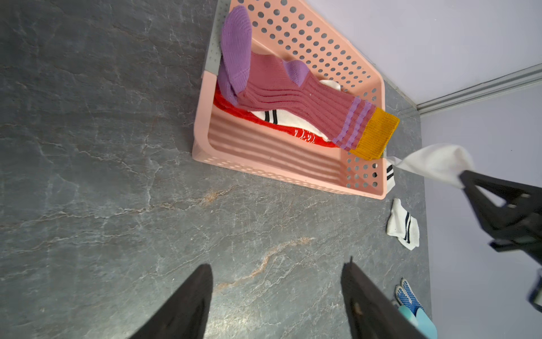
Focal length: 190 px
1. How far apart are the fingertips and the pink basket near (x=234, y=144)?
18.2 centimetres
